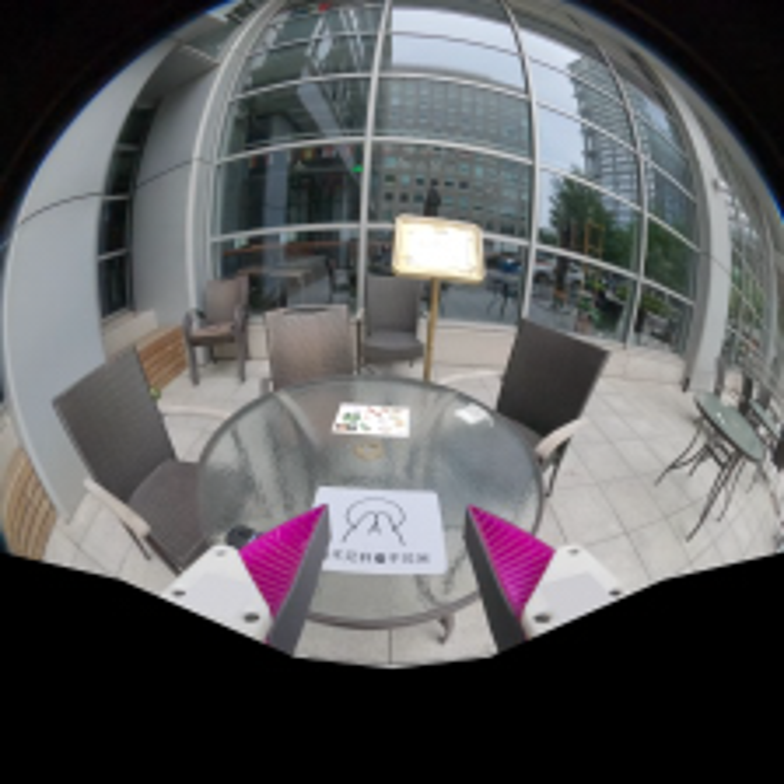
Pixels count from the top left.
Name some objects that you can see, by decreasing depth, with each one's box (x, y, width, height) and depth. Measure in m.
brown wicker chair: [182, 276, 66, 109]; 2.843 m
black metal chair: [360, 276, 64, 88]; 2.806 m
wooden bench: [136, 326, 53, 62]; 2.509 m
black metal chair: [262, 304, 95, 88]; 1.692 m
black metal chair: [497, 318, 112, 179]; 1.361 m
gold sign stand: [392, 214, 94, 168]; 1.329 m
colorful printed card: [332, 402, 78, 36]; 0.916 m
small round metal table: [200, 374, 342, 263]; 0.700 m
white paper sheet: [315, 486, 133, 88]; 0.558 m

